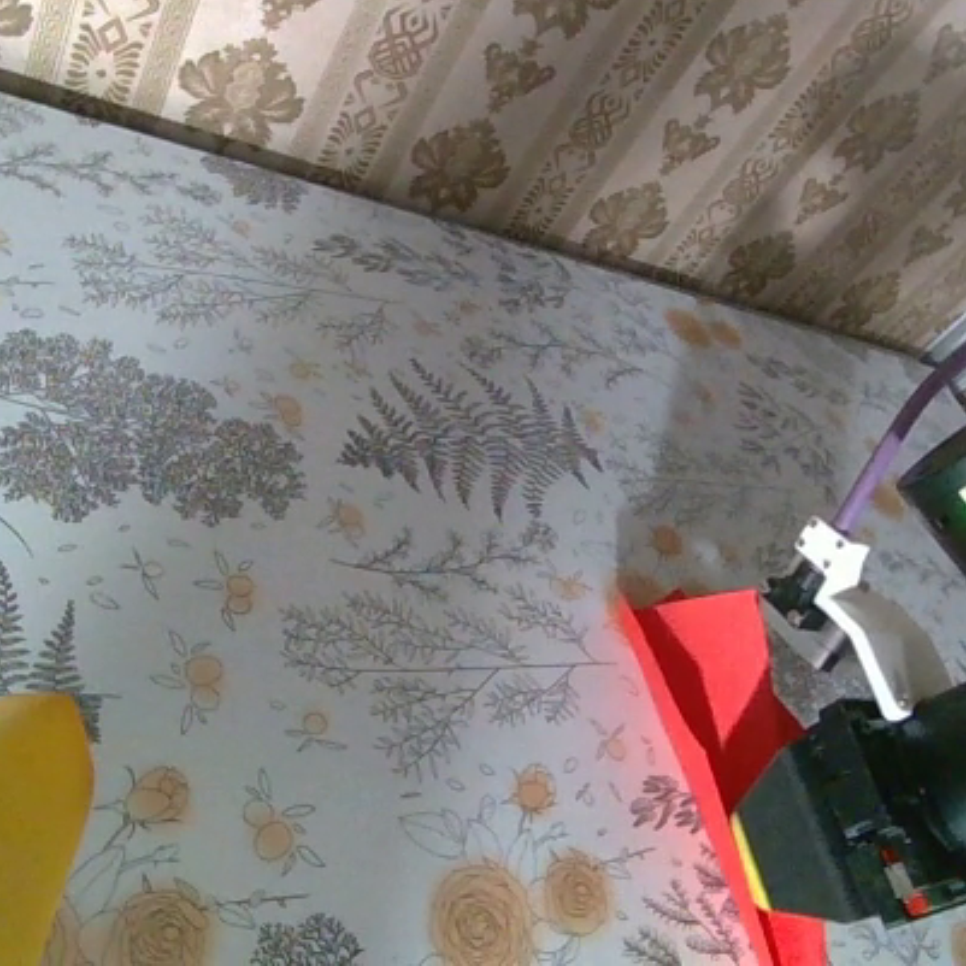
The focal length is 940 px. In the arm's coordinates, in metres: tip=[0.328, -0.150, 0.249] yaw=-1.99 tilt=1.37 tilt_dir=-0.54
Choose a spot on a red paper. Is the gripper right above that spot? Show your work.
Red paper: at (709, 690)
Where the gripper would land: below the image
Error right in the image: about 0.203 m
Error up in the image: about 0.180 m
Image right, in the arm's axes = (cos(yaw), sin(yaw)) = (cos(-1.99), sin(-1.99)) = (-0.407, -0.913)
Image up, in the arm's axes = (-sin(yaw), cos(yaw)) = (0.913, -0.407)
Move = error right * image right + error up * image up = 0.203 * (-0.407, -0.913) + 0.180 * (0.913, -0.407) = (0.082, -0.259) m
Target = tip + move = (0.328, -0.150) + (0.082, -0.259) = (0.410, -0.409) m
Distance to move = sqrt(0.082^2 + (-0.259)^2) = 0.272 m
Lined up (within 0.02 m)? 0.272 >= 0.02, so no
